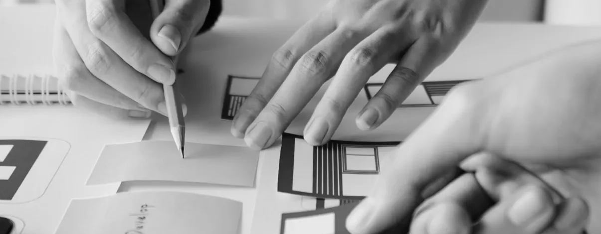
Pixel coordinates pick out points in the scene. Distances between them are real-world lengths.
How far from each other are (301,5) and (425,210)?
1.94 metres

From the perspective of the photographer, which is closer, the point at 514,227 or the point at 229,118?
the point at 514,227

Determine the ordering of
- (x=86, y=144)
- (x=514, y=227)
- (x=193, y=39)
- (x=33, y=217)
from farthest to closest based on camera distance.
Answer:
(x=193, y=39), (x=86, y=144), (x=33, y=217), (x=514, y=227)

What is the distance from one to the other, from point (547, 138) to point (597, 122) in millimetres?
30

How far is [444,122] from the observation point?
0.58 meters

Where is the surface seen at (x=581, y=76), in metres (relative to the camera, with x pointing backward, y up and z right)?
(-0.53, 0.02, 0.15)

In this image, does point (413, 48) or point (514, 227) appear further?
point (413, 48)

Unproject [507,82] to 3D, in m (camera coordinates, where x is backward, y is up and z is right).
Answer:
(-0.56, 0.02, 0.12)

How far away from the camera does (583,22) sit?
121 centimetres

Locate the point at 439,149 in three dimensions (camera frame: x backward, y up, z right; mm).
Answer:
(-571, -19, 82)

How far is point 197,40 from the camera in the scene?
40.6 inches

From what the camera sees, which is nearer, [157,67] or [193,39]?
[157,67]

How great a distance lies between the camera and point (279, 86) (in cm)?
82

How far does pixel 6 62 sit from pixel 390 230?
0.52 m

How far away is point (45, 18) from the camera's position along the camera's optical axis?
3.55 ft

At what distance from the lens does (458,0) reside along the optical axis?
0.87 meters

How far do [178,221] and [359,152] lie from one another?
178mm

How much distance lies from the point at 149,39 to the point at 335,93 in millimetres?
182

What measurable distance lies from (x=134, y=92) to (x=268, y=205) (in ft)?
0.64

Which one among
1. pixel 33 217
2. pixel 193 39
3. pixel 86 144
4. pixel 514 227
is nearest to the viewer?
pixel 514 227

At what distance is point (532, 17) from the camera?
4.35 ft

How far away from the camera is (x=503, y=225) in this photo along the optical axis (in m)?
0.54

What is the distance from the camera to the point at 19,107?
839 millimetres
